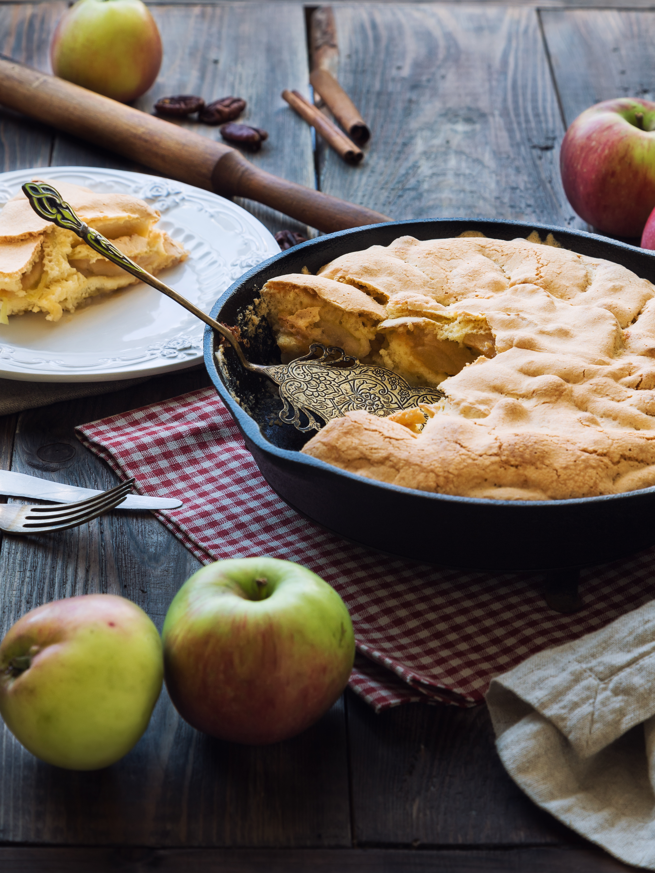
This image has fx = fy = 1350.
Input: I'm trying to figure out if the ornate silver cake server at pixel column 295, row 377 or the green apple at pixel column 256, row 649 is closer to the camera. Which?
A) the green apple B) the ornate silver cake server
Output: A
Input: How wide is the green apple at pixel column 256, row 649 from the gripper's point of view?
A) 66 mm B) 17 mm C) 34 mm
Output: A
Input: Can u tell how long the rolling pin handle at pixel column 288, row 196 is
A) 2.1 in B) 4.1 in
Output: B
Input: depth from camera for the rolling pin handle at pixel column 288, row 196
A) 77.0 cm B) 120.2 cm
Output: A
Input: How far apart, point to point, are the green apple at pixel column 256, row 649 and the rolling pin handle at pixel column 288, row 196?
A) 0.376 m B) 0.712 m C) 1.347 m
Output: A
